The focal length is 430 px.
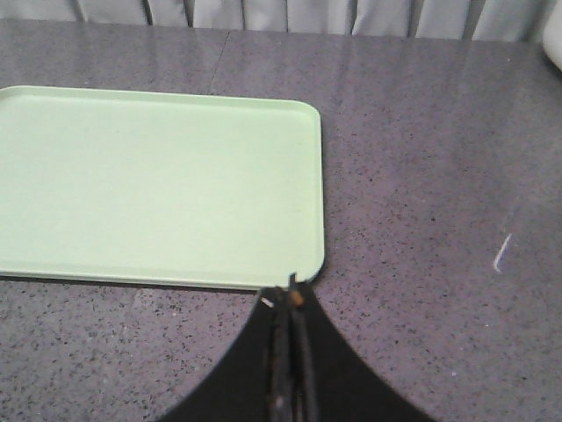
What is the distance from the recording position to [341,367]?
75 millimetres

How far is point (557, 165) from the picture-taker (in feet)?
1.443

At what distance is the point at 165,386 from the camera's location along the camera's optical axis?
268 millimetres

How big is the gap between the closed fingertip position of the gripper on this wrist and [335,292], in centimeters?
21.0

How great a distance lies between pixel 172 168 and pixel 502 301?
0.990ft

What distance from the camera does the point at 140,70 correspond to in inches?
22.46

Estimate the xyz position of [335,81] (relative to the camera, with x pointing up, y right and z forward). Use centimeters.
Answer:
(15.5, 7.5, 56.3)

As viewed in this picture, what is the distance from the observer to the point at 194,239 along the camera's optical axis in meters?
0.351

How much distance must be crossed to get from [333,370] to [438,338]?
251 millimetres

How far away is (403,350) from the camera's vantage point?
0.947ft

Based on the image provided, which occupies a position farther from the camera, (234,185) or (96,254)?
(234,185)

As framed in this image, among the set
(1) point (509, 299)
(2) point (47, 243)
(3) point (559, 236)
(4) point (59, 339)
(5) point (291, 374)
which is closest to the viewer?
(5) point (291, 374)

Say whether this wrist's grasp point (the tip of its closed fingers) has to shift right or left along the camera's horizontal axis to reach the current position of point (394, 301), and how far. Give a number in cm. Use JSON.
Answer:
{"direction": "right", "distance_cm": 8.2}

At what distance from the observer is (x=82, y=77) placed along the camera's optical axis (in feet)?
1.810

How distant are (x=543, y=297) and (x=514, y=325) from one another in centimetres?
4.0

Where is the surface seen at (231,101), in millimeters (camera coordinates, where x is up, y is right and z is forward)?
(114, -54, 500)

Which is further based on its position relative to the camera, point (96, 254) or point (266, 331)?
point (96, 254)

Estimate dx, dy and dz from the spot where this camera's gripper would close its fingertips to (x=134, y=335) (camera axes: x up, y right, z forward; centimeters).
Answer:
(-5.8, -9.9, 17.6)

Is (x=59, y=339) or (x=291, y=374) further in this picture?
(x=59, y=339)

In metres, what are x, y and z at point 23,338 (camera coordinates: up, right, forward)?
(-0.091, -0.169, 0.289)

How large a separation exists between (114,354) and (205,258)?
0.302 feet

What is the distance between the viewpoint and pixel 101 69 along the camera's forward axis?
0.569 meters

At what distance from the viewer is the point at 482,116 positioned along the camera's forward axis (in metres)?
0.507

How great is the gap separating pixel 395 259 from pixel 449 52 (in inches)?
16.58

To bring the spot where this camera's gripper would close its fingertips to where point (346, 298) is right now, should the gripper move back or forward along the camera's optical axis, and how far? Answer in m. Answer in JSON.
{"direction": "forward", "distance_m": 0.200}

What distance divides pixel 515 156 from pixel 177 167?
13.53 inches

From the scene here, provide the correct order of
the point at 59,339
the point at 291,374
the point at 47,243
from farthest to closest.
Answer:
the point at 47,243, the point at 59,339, the point at 291,374
